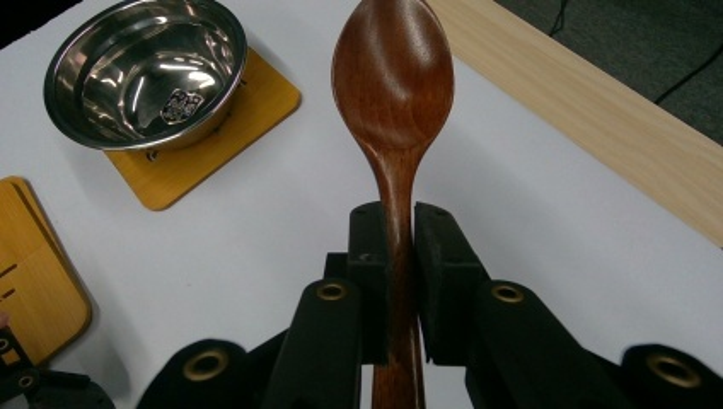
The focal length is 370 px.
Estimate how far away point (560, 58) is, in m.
0.321
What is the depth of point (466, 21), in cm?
34.2
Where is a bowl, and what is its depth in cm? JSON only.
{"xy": [147, 67], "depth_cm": 28.9}
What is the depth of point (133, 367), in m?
0.222
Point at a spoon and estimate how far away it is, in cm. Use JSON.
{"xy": [393, 74], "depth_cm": 9.9}
